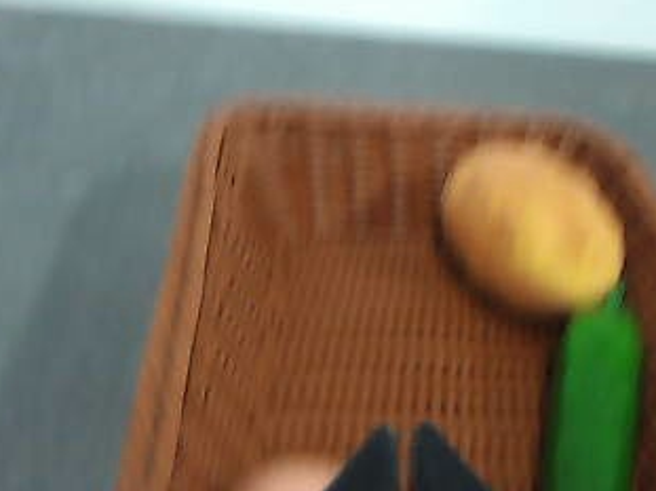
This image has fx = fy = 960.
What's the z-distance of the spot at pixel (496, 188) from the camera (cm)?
38.6 cm from the camera.

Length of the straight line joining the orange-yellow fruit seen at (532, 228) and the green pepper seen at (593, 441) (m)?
roughly 0.096 m

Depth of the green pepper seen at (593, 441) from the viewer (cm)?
I'd estimate 30.3 cm.

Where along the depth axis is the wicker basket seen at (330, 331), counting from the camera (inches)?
That's 15.4 in.

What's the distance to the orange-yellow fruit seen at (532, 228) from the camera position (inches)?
It's about 14.5 in away.

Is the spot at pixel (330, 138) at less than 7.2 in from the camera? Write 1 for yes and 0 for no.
0

